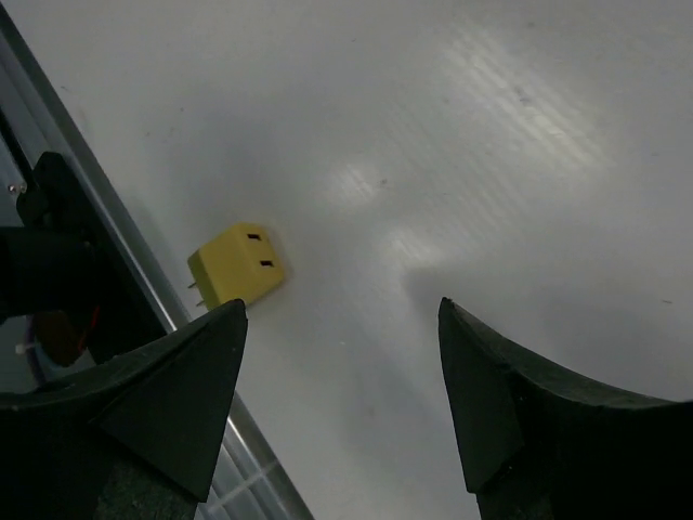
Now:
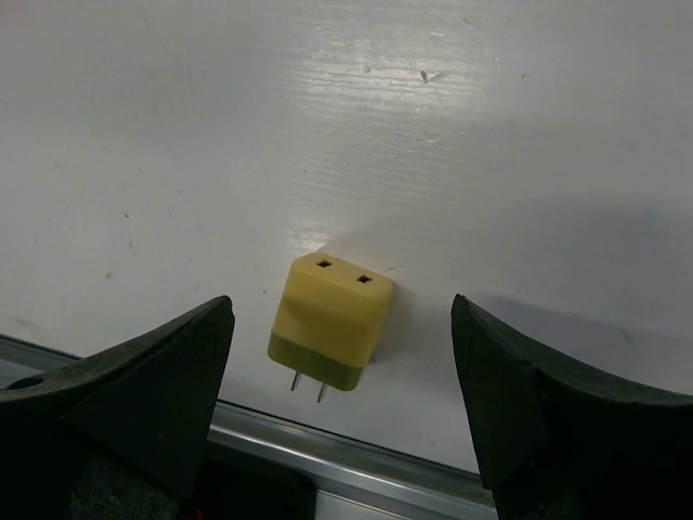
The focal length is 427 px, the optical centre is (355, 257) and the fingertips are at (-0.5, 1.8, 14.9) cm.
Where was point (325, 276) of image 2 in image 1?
[245, 247]
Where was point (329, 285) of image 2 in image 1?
[241, 253]
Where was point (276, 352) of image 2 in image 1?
[192, 262]
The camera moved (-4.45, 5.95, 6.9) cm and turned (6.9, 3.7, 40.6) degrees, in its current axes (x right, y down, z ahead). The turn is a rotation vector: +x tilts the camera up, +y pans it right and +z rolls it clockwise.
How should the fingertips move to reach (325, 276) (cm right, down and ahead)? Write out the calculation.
Same point in image 1: (245, 247)
Lens distortion: small
Corrected for the turn = (245, 247) rotated by (-6.9, -3.7, -40.6) degrees = (254, 381)
Parallax in y = 381 - 276 = 105 px
Pixels from centre = 381 - 257 = 124 px
Depth = (focal length · move down - pixels from centre · move ahead) / parallax = (427 · 5.95 - 124 · 6.9) / 105 = (2540.65 - 855.6) / 105 = 1685.05 / 105 = 16.0 cm
Right of the camera = (x - centre x) · depth / focal length = (325 - 355) · 16.0 / 427 = -1.1 cm
Down from the camera = (y - centre y) · depth / focal length = (276 - 257) · 16.0 / 427 = 0.7 cm
From the fingertips = (right, down, depth) - fingertips = (-1.1, 0.7, 16.0) - (-0.5, 1.8, 14.9) = (-0.6, -1.1, 1.1) cm
Is that point where the fingertips would close? no
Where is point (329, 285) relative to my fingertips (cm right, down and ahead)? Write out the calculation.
Same point in image 1: (241, 253)
Lens distortion: small
Corrected for the turn = (241, 253) rotated by (-6.9, -3.7, -40.6) degrees = (255, 389)
Parallax in y = 389 - 285 = 104 px
Pixels from centre = 389 - 257 = 132 px
Depth = (focal length · move down - pixels from centre · move ahead) / parallax = (427 · 5.95 - 132 · 6.9) / 104 = (2540.65 - 910.8) / 104 = 1629.85 / 104 = 15.7 cm
Right of the camera = (x - centre x) · depth / focal length = (329 - 355) · 15.7 / 427 = -1.0 cm
Down from the camera = (y - centre y) · depth / focal length = (285 - 257) · 15.7 / 427 = 1.0 cm
From the fingertips = (right, down, depth) - fingertips = (-1.0, 1.0, 15.7) - (-0.5, 1.8, 14.9) = (-0.5, -0.8, 0.8) cm
Is that point where the fingertips would close? maybe
